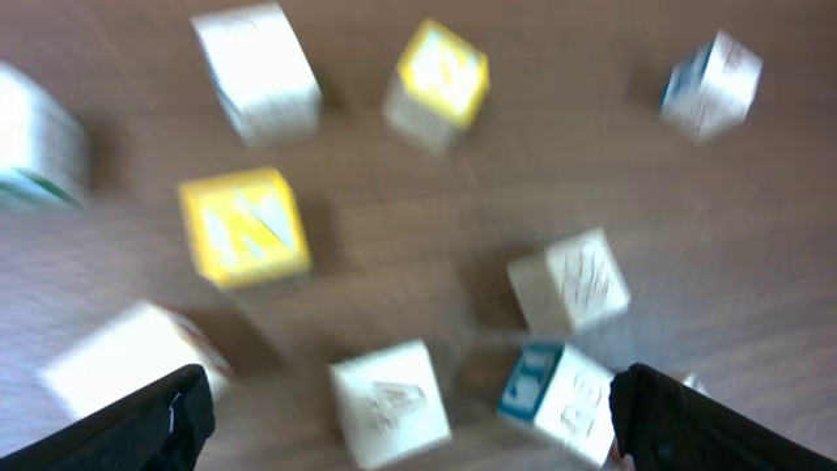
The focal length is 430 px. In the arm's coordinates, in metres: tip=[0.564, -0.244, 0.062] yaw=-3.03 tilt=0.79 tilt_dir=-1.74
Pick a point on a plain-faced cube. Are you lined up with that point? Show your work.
Plain-faced cube: pixel (568, 283)
Spot straight below the gripper: (383, 381)
Error right in the picture: about 0.068 m
Error up in the picture: about 0.034 m
Picture right, in the arm's axes = (cos(yaw), sin(yaw)) = (cos(-3.03), sin(-3.03)) = (-0.994, -0.111)
Picture up, in the arm's axes = (-sin(yaw), cos(yaw)) = (0.111, -0.994)
Move = error right * picture right + error up * picture up = 0.068 * (-0.994, -0.111) + 0.034 * (0.111, -0.994) = (-0.064, -0.041) m
Target = tip + move = (0.564, -0.244) + (-0.064, -0.041) = (0.500, -0.285) m
Distance to move = sqrt((-0.064)^2 + (-0.041)^2) = 0.076 m
Lined up (within 0.02 m)? 0.076 >= 0.02, so no
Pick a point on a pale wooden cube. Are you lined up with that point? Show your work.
Pale wooden cube: pixel (266, 83)
Spot straight below the gripper: (383, 381)
Error right in the picture: about -0.044 m
Error up in the picture: about 0.096 m
Picture right, in the arm's axes = (cos(yaw), sin(yaw)) = (cos(-3.03), sin(-3.03)) = (-0.994, -0.111)
Picture up, in the arm's axes = (-sin(yaw), cos(yaw)) = (0.111, -0.994)
Move = error right * picture right + error up * picture up = -0.044 * (-0.994, -0.111) + 0.096 * (0.111, -0.994) = (0.054, -0.091) m
Target = tip + move = (0.564, -0.244) + (0.054, -0.091) = (0.618, -0.335) m
Distance to move = sqrt(0.054^2 + (-0.091)^2) = 0.106 m
Lined up (within 0.02 m)? 0.106 >= 0.02, so no
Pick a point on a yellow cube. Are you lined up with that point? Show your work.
Yellow cube: pixel (245, 234)
Spot straight below the gripper: (383, 381)
Error right in the picture: about -0.044 m
Error up in the picture: about 0.042 m
Picture right, in the arm's axes = (cos(yaw), sin(yaw)) = (cos(-3.03), sin(-3.03)) = (-0.994, -0.111)
Picture up, in the arm's axes = (-sin(yaw), cos(yaw)) = (0.111, -0.994)
Move = error right * picture right + error up * picture up = -0.044 * (-0.994, -0.111) + 0.042 * (0.111, -0.994) = (0.048, -0.037) m
Target = tip + move = (0.564, -0.244) + (0.048, -0.037) = (0.612, -0.281) m
Distance to move = sqrt(0.048^2 + (-0.037)^2) = 0.061 m
Lined up (within 0.02 m)? 0.061 >= 0.02, so no
